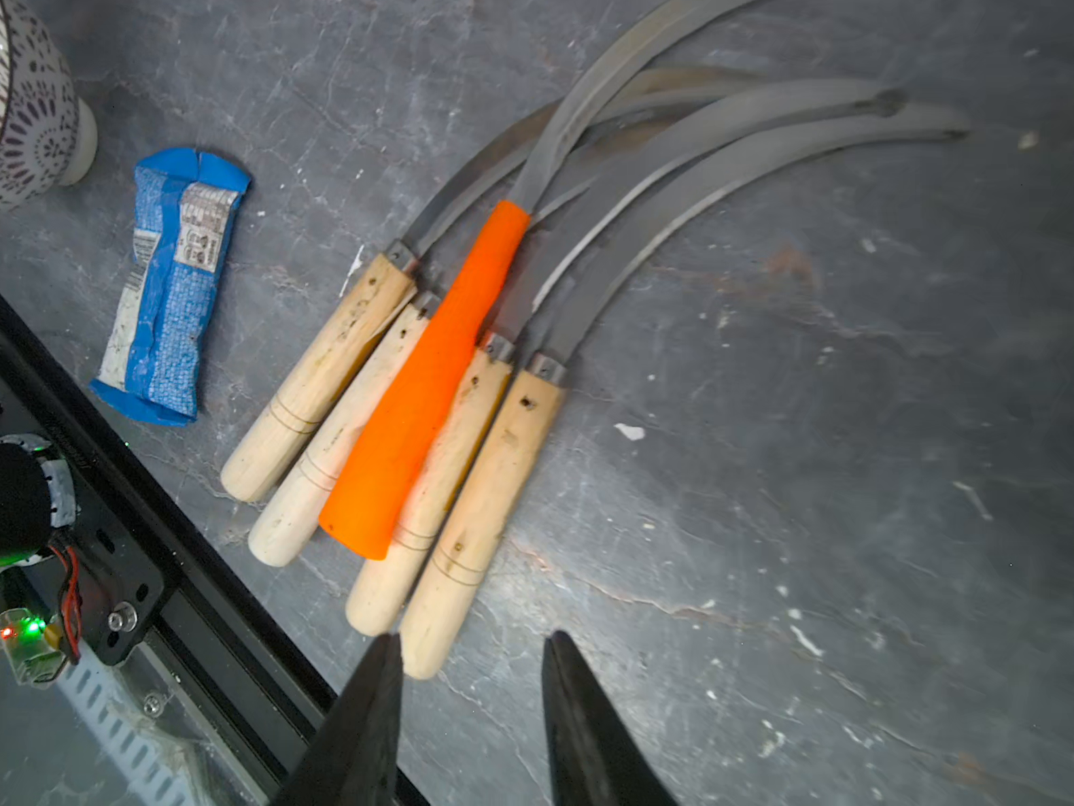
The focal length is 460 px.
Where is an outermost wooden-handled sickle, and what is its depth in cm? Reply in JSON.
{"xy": [510, 450], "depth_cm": 18.2}
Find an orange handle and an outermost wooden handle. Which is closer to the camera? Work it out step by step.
Orange handle: at (360, 512), depth ≈ 17.8 cm
Outermost wooden handle: at (338, 351), depth ≈ 20.0 cm
Compare the depths: 17.8 < 20.0
Closer to the camera: orange handle
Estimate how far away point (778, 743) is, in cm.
17.9
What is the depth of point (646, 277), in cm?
18.6
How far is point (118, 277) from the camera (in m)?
0.261
